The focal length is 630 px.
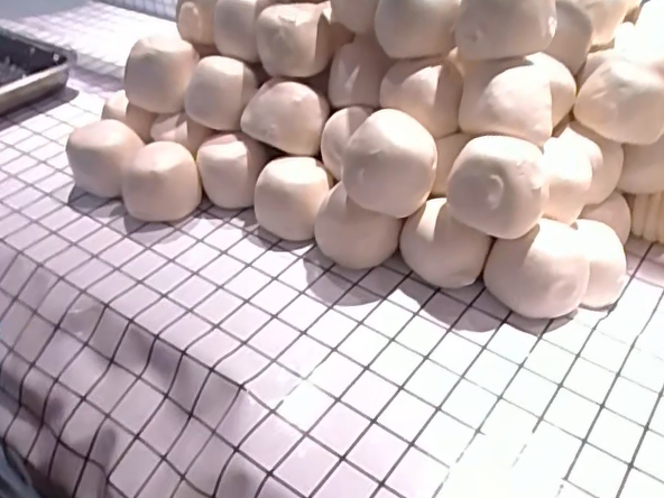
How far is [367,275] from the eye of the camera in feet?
2.11

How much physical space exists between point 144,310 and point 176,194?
161mm

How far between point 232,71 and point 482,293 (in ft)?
1.28

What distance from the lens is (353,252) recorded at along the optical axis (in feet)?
2.12

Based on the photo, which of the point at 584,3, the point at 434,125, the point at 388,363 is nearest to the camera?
the point at 388,363

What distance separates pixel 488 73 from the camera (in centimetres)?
56.5

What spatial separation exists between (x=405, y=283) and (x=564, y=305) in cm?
15.4

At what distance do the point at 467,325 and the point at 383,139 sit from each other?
0.627 feet

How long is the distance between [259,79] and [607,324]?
0.47 m

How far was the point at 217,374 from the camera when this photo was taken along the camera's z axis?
0.55m

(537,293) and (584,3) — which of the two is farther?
(584,3)

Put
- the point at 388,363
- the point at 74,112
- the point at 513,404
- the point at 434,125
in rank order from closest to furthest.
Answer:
the point at 513,404
the point at 388,363
the point at 434,125
the point at 74,112

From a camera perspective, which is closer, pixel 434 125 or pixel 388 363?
pixel 388 363

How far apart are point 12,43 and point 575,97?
96.5 centimetres

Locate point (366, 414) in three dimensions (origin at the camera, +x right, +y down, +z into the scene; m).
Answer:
(0.028, 0.137, 0.518)

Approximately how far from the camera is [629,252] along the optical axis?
70.0 cm

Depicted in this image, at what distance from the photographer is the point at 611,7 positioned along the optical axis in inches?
26.77

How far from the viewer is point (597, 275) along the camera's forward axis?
604 millimetres

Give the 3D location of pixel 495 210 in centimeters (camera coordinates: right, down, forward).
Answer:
(14.2, -3.4, 53.8)

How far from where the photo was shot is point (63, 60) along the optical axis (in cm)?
102.8

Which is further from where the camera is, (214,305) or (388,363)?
(214,305)

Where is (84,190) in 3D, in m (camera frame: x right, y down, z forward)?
(-0.303, -0.072, 0.787)

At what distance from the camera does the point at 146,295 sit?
64.8cm
